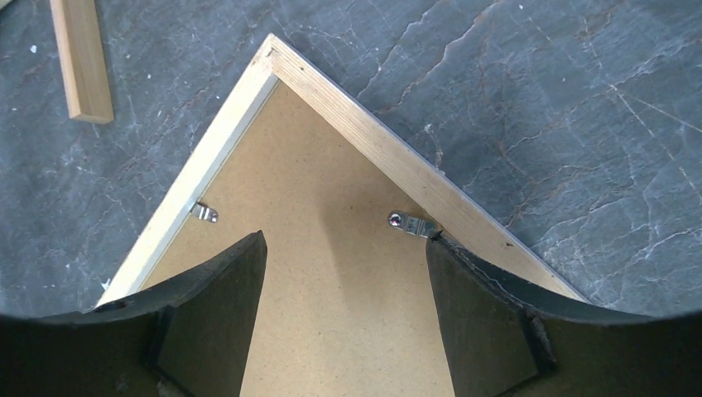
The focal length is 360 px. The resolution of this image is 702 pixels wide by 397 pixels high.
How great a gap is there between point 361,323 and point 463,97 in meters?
0.122

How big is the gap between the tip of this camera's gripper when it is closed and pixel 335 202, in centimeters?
3.8

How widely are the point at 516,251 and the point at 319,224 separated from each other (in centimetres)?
9.4

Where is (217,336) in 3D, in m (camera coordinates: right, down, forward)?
(-0.035, 0.036, 0.094)

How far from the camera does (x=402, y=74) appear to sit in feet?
0.576

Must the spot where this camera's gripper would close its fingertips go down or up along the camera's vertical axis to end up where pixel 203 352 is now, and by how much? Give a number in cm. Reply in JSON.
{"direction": "down", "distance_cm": 2.0}

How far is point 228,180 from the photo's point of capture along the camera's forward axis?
20.6 cm

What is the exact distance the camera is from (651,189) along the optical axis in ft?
0.457

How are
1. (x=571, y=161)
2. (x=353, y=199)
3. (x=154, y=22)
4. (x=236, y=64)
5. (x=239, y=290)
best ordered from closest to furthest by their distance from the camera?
(x=239, y=290) < (x=571, y=161) < (x=353, y=199) < (x=236, y=64) < (x=154, y=22)

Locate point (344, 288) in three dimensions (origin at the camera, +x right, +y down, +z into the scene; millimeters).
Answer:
(-2, 46, 186)

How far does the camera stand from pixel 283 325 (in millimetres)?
196

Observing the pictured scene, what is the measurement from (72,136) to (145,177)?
0.086 m

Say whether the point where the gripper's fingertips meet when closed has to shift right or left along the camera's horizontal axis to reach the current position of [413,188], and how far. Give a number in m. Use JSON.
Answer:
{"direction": "right", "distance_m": 0.031}

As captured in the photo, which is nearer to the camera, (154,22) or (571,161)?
(571,161)

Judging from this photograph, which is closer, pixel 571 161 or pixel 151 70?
pixel 571 161

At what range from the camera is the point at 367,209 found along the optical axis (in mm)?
178

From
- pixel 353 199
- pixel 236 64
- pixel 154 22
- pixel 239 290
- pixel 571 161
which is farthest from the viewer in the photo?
pixel 154 22

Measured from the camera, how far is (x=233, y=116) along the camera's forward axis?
0.194 metres

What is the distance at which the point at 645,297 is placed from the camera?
0.141 meters

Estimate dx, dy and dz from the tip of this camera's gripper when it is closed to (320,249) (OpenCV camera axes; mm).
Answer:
(-13, 9, 39)

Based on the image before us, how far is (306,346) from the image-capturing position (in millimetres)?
192

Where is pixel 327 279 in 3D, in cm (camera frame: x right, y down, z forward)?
(-1.1, 4.2, 18.8)

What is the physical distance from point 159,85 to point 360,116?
0.156m

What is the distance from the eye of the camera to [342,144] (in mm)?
180

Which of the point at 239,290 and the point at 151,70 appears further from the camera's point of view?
the point at 151,70

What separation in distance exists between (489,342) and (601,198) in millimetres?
100

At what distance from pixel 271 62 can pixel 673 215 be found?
0.187 metres
